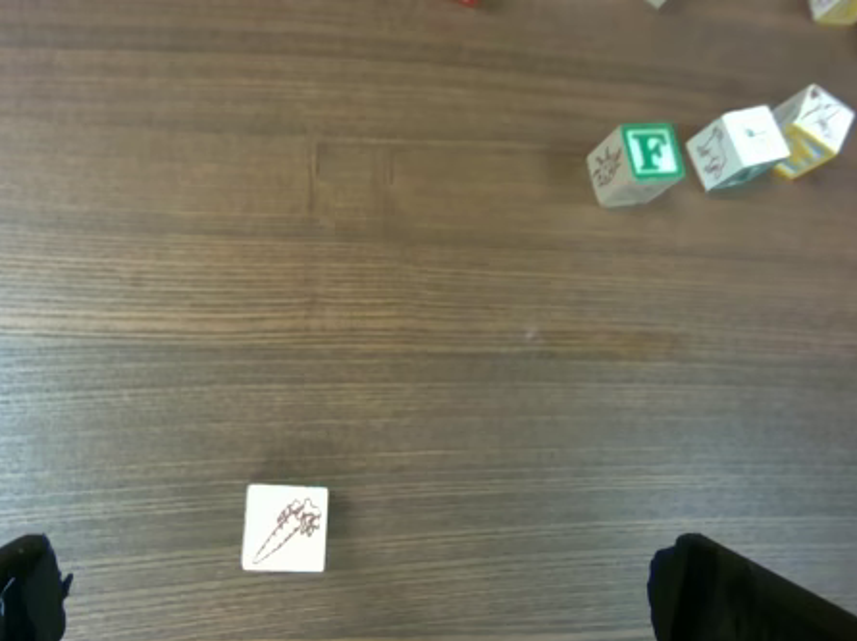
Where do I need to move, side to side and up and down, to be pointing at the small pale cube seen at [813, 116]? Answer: right 23.3 cm, up 3.9 cm
